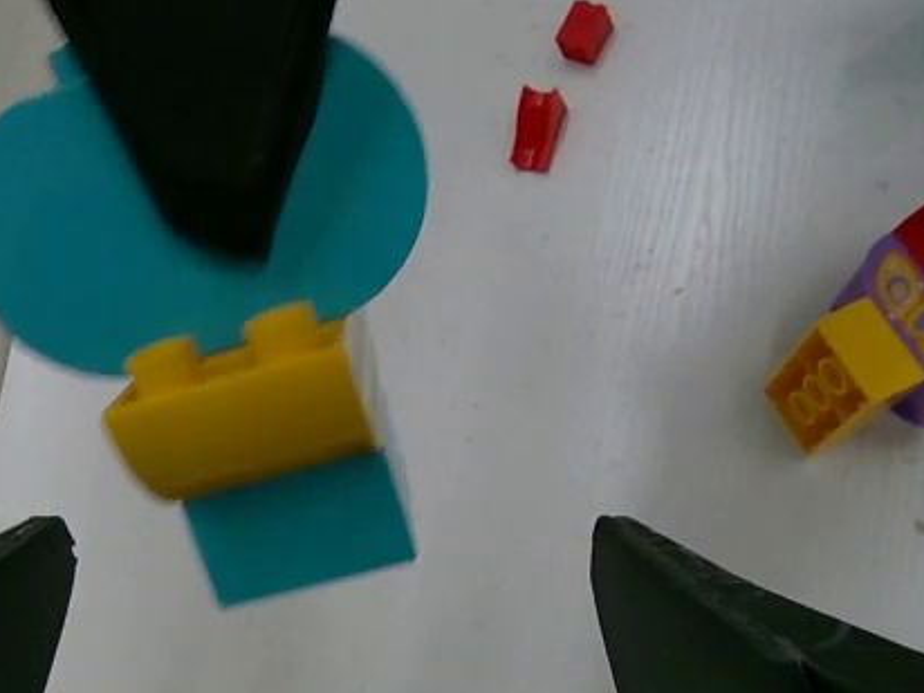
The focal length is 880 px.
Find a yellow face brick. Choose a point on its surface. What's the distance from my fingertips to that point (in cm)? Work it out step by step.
Where the fingertips would meet: pixel (324, 536), depth ≈ 14.9 cm
Yellow face brick: pixel (853, 366), depth ≈ 27.4 cm
Forward = object depth − fingertip depth = 27.4 − 14.9 = 12.5 cm
Right of the fingertips ≈ 16.2 cm
Down from the fingertips ≈ -4.0 cm
Distance = √(forward² + right² + down²) = √(12.5² + 16.2² + (-4.0)²) = 20.8 cm
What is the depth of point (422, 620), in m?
0.398
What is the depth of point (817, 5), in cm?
35.1
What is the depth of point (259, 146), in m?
0.104
